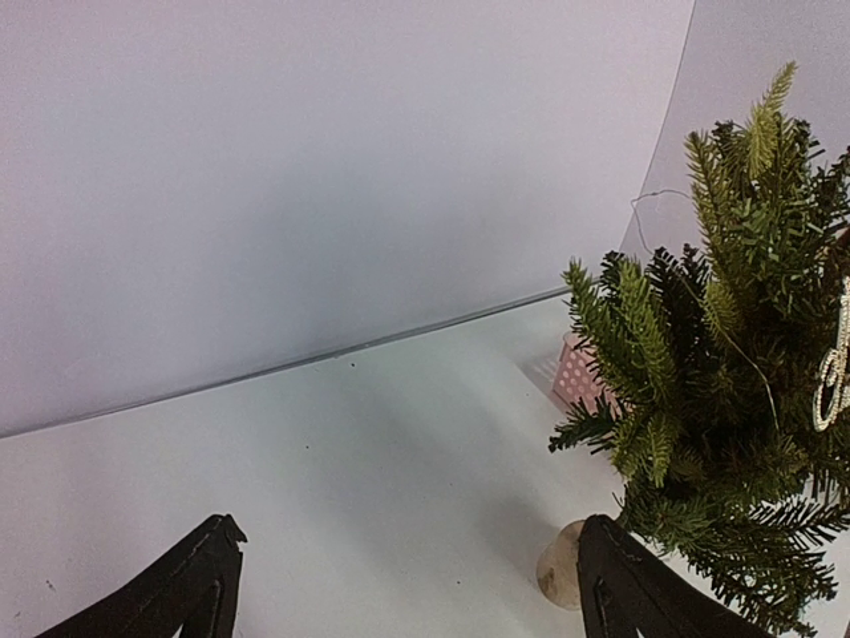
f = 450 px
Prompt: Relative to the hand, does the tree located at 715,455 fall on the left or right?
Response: My answer: right.

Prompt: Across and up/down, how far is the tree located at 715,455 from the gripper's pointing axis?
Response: Move 13.9 centimetres to the right and 4.4 centimetres down.

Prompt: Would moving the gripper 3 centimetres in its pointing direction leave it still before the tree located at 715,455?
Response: Yes.

